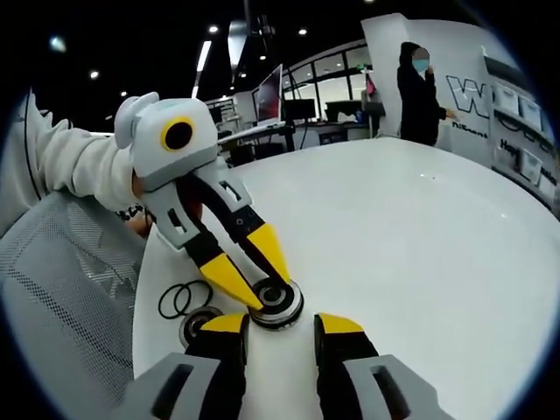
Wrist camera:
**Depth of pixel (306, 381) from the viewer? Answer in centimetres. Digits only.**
8.5

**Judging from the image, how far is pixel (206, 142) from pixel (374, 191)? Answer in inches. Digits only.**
10.9

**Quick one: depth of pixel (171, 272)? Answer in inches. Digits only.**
7.4

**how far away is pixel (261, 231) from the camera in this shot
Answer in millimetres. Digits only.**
140

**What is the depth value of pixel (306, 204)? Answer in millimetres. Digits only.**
283

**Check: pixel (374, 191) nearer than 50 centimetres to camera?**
yep

